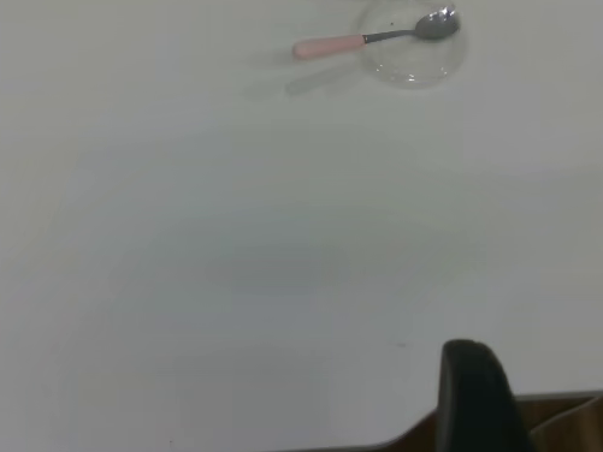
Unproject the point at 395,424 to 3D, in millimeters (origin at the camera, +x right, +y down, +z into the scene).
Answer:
(58, 124, 460)

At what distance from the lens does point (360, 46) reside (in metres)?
0.58

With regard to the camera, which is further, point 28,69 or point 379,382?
point 28,69

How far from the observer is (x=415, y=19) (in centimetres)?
59.6

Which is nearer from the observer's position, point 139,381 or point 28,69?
point 139,381

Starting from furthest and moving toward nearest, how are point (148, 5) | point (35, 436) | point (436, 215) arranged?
point (148, 5) > point (436, 215) > point (35, 436)

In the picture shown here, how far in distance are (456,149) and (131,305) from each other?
0.845 ft

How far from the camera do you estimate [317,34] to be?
58.8cm

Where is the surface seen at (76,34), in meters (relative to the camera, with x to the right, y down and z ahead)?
(-0.175, -0.150, 0.582)

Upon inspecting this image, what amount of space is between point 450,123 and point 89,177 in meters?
0.27

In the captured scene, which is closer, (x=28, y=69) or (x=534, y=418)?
(x=28, y=69)

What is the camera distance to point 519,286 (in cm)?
49.9

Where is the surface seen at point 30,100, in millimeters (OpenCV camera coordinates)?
(-200, -93, 555)

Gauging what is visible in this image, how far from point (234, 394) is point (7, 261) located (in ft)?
0.58

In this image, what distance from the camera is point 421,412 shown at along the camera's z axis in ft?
1.52

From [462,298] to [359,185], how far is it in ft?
0.36

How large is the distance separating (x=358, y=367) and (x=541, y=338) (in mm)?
123

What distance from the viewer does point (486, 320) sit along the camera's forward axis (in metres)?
0.49

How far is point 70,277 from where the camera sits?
1.628 feet

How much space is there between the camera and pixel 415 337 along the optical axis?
0.48 m

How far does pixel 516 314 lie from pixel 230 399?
0.20 metres

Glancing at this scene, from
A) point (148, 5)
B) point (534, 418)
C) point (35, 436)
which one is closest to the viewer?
point (35, 436)

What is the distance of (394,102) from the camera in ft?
1.84
